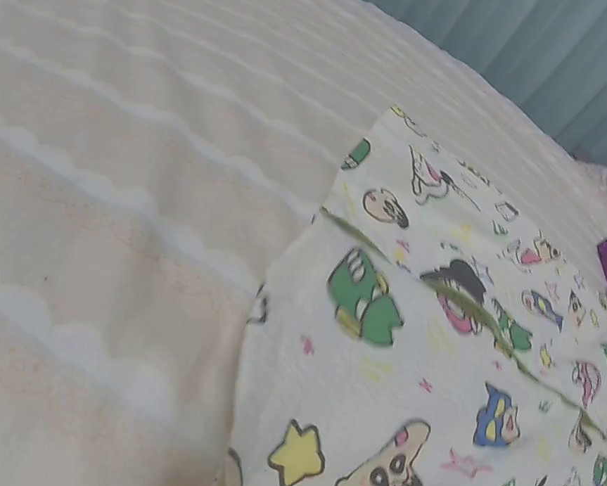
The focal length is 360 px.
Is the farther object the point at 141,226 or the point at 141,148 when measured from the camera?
the point at 141,148

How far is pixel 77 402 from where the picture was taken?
10.2 cm

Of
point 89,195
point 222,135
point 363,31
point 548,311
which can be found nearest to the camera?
point 89,195

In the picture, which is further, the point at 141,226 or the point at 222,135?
the point at 222,135

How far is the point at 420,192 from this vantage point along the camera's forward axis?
311 millimetres

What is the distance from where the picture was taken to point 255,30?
1.431 feet

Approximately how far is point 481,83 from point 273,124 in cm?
101.1

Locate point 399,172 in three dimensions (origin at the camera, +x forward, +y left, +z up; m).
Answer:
(0.311, -0.080, 0.059)

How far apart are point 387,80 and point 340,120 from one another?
0.761 feet

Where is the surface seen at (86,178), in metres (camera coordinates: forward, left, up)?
(0.171, 0.110, 0.038)

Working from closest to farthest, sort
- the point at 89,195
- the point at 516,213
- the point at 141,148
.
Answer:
the point at 89,195 < the point at 141,148 < the point at 516,213

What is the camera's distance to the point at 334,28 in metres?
0.622

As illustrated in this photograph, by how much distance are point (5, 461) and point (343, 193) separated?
0.800ft

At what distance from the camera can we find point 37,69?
8.45 inches

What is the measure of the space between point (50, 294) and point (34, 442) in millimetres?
60

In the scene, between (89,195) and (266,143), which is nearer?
(89,195)

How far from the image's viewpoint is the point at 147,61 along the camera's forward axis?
0.908ft

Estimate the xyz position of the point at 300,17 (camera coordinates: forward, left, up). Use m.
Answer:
(0.580, -0.009, 0.373)

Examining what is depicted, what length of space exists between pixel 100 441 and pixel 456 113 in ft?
2.204

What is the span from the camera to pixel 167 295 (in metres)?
0.149

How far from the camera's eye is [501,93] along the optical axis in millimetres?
1423

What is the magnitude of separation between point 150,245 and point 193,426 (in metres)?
0.087

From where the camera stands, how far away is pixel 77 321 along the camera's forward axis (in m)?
0.121
